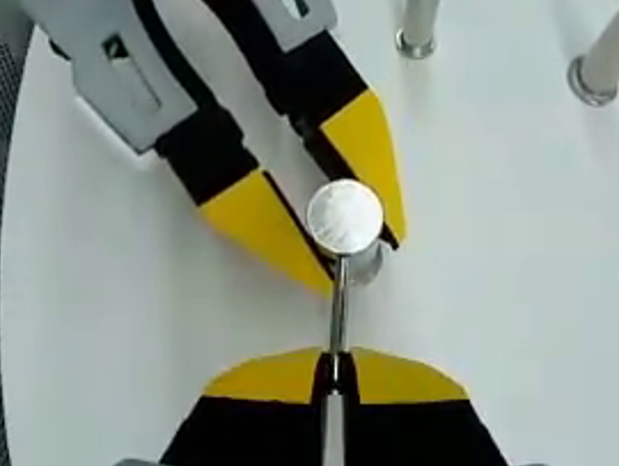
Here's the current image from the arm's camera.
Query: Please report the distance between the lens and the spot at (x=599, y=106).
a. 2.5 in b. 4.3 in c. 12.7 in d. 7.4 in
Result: d
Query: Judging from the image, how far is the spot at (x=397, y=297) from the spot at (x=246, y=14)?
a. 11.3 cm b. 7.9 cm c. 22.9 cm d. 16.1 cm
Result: a
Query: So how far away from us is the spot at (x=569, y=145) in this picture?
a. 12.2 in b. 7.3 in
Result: b
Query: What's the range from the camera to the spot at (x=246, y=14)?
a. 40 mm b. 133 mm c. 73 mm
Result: b
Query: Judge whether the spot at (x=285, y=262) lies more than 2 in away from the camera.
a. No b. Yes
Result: b
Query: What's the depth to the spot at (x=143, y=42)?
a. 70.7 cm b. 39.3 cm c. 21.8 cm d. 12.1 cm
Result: d
